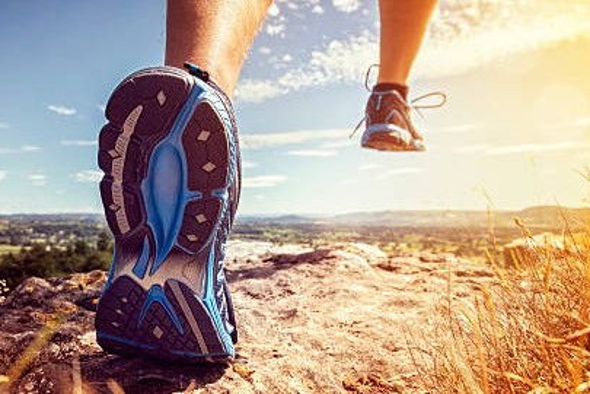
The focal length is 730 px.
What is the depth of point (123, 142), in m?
0.621
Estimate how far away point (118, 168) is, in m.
0.623
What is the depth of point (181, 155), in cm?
62.6
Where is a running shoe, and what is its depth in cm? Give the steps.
Position in the image: (168, 216)
Edges: (168, 359), (171, 67)
Size in the image = √((171 − 168)² + (359 − 67)²) = 292 px
Actual size ≈ 25.0 cm
Depth = focal length × actual size / size in the image = 730 × 25.0 / 292 = 62.5 cm
